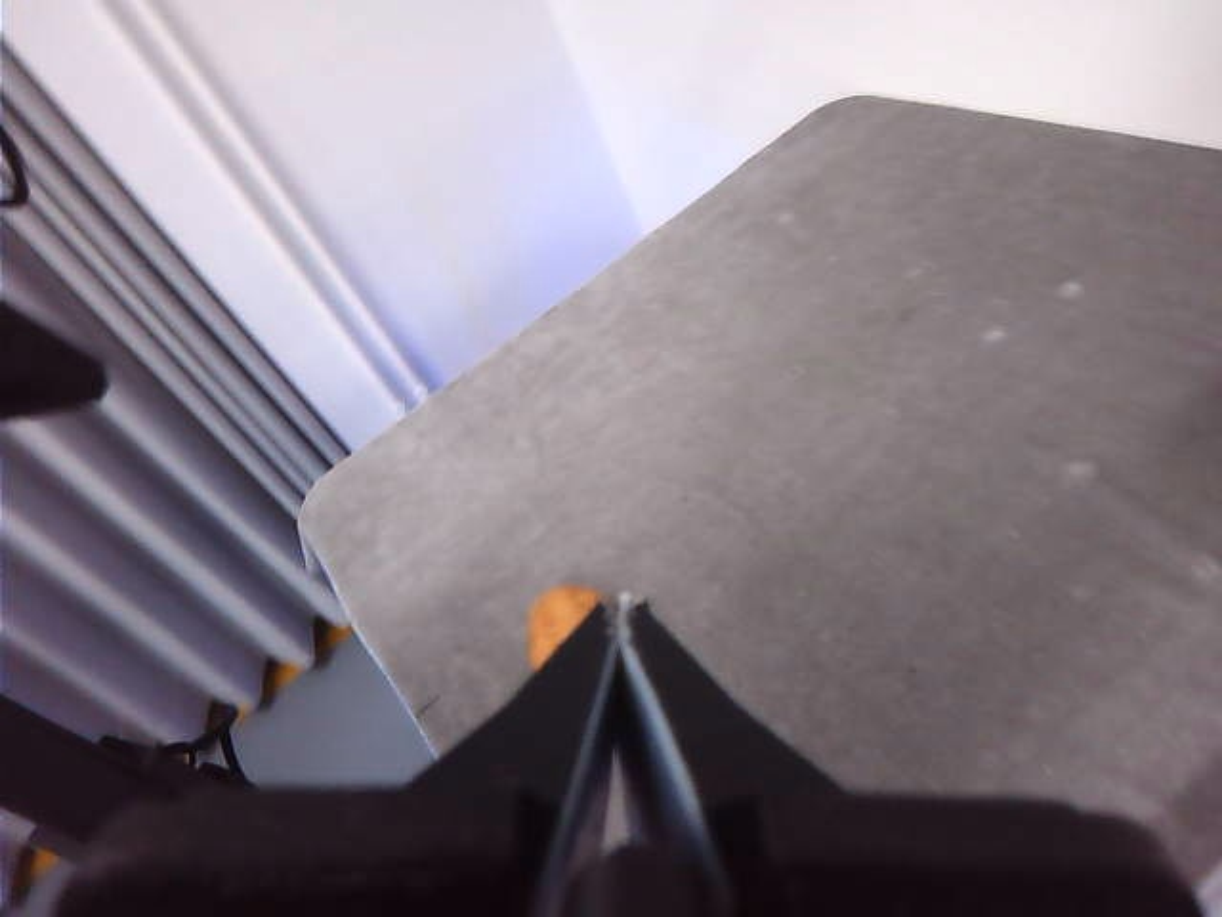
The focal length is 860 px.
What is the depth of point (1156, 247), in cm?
65.1
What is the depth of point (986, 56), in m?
0.822
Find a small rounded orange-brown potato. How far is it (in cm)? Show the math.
Position in the image: (562, 606)
Edges: (526, 645), (580, 585)
Apparent span = √((580 - 526)² + (645 - 585)²) = 81 px
Actual span ≈ 5.7 cm
Depth = focal length × actual span / apparent span = 860 × 5.7 / 81 = 60.5 cm
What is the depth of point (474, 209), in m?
1.261
